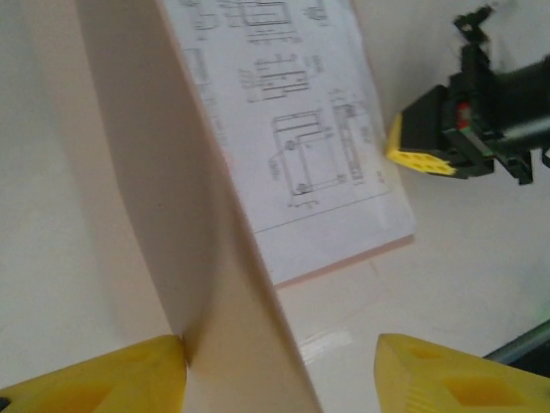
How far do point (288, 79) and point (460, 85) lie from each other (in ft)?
0.429

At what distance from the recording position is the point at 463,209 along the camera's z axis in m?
0.385

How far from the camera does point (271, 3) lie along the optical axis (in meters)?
0.326

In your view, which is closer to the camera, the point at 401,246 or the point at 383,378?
the point at 383,378

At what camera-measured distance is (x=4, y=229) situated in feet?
0.800

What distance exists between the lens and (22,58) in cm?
25.6

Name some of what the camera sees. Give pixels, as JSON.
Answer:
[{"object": "raised cover", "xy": [284, 359]}]

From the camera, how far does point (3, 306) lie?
9.45 inches

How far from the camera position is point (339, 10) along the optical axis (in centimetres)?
35.1

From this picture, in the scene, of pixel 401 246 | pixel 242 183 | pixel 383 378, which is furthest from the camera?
pixel 401 246

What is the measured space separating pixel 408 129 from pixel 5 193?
0.951ft

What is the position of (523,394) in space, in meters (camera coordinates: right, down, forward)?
(0.040, 0.031, 0.064)

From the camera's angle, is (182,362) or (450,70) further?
(450,70)

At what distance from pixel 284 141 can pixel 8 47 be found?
19.9 cm

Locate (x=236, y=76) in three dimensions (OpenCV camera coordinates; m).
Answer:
(-0.030, -0.101, 0.309)

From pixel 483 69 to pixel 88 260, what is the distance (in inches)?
11.67

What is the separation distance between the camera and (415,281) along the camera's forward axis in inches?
14.04

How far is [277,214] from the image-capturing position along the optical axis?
1.021ft
